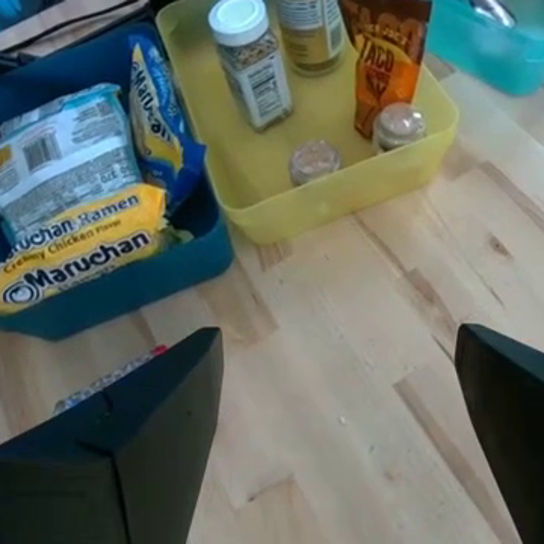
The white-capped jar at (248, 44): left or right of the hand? left
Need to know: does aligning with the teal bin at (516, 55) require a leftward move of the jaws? no
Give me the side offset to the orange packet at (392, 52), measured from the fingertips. right by 54 mm
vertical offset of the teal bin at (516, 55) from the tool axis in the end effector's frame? up by 78 mm
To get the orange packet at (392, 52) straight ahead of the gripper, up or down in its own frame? up
